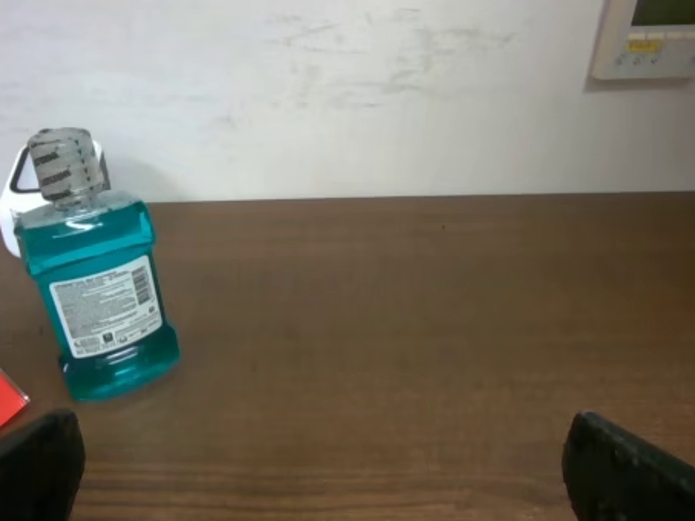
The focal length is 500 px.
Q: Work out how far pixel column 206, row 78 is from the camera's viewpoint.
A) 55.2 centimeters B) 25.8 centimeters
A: A
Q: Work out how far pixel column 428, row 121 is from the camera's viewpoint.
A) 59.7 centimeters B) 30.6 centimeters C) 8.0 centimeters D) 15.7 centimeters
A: A
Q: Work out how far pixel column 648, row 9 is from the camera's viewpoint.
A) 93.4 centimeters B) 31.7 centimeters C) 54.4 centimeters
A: C
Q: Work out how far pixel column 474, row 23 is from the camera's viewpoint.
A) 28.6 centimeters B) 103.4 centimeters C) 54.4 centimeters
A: C
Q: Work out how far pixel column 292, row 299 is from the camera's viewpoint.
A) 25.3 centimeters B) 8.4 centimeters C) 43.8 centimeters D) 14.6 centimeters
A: C
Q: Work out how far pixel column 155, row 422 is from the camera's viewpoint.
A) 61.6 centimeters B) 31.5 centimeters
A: B
